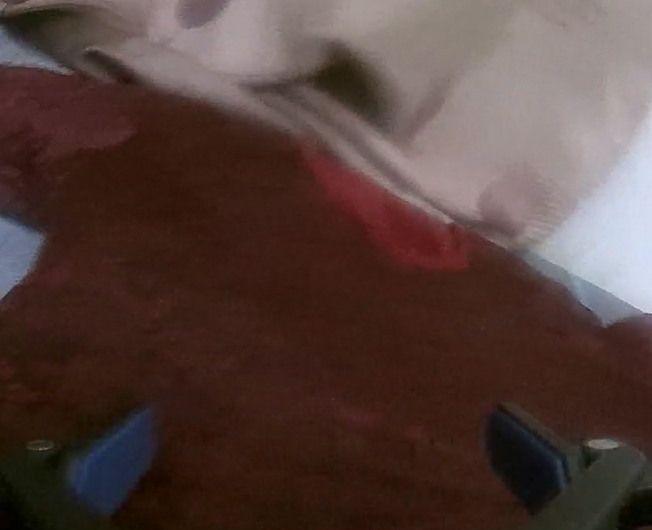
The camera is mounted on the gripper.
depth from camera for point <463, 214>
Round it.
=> 0.56 metres
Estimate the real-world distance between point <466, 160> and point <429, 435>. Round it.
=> 0.41 metres
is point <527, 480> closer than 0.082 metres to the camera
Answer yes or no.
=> no
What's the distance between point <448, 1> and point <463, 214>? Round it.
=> 0.21 metres
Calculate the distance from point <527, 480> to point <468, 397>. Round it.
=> 0.15 metres
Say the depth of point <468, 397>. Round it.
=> 0.26 metres
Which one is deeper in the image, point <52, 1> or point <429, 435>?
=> point <52, 1>
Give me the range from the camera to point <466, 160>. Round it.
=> 0.58 metres
